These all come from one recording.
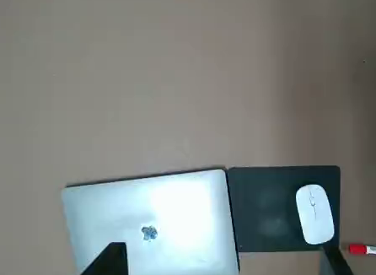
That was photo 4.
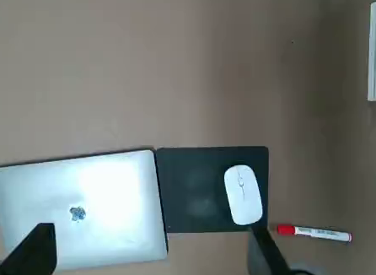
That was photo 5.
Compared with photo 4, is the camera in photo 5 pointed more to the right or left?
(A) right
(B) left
(A) right
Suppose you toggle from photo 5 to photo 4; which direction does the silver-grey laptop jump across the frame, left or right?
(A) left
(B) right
(B) right
